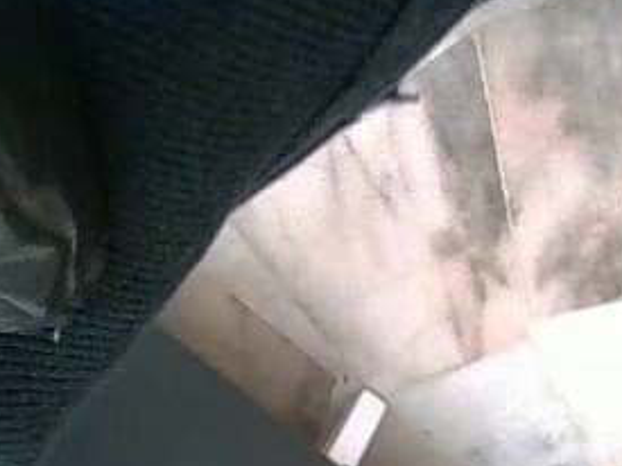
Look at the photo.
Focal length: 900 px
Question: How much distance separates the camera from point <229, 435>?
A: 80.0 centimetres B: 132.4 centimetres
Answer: A: 80.0 centimetres

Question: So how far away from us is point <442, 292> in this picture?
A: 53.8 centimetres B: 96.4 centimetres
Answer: B: 96.4 centimetres

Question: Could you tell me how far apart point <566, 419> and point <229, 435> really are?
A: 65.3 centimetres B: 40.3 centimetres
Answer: B: 40.3 centimetres

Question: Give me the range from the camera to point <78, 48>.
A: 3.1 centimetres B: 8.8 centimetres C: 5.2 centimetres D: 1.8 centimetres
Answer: B: 8.8 centimetres

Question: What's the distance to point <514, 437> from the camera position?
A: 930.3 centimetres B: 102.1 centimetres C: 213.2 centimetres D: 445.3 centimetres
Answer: B: 102.1 centimetres

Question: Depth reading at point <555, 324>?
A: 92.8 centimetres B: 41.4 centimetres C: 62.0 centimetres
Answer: A: 92.8 centimetres

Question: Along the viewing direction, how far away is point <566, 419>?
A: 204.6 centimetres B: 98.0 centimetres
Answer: B: 98.0 centimetres

